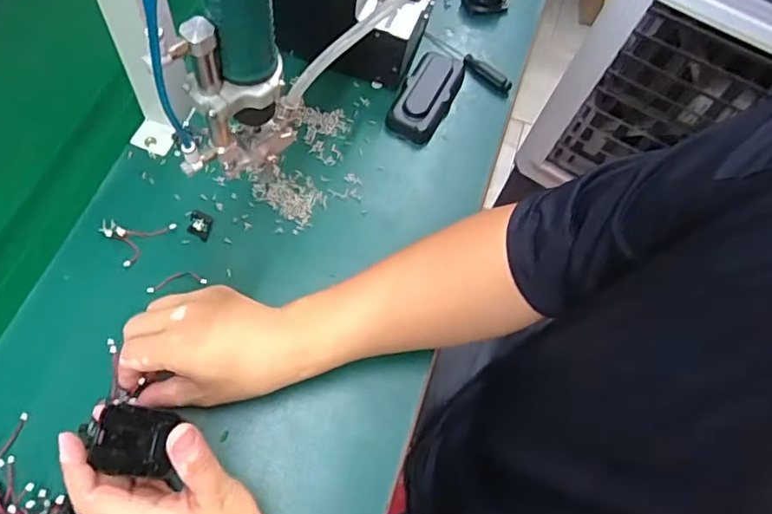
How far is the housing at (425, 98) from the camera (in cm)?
62.8
